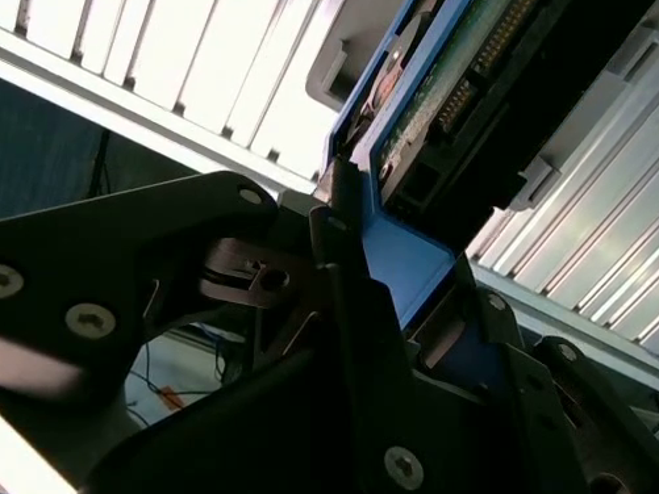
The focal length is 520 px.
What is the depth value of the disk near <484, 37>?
115 millimeters

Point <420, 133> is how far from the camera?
129 millimeters

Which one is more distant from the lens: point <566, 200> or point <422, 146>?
point <566, 200>

